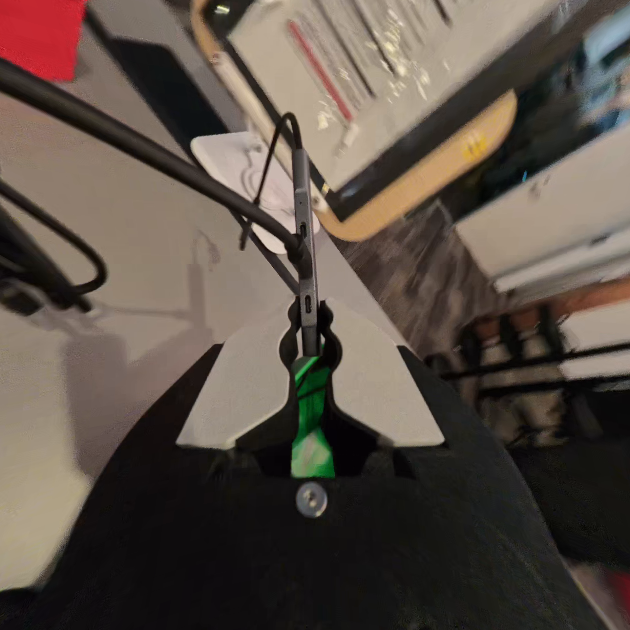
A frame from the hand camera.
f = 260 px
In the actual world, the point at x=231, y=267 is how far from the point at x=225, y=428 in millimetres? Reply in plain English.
~354mm
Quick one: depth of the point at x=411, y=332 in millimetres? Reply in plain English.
Around 1999mm.
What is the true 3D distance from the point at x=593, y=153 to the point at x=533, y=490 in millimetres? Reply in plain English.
3415mm
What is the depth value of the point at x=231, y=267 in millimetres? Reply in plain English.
I'd say 392mm.
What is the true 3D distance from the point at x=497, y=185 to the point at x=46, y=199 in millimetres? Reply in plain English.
I get 4249mm.
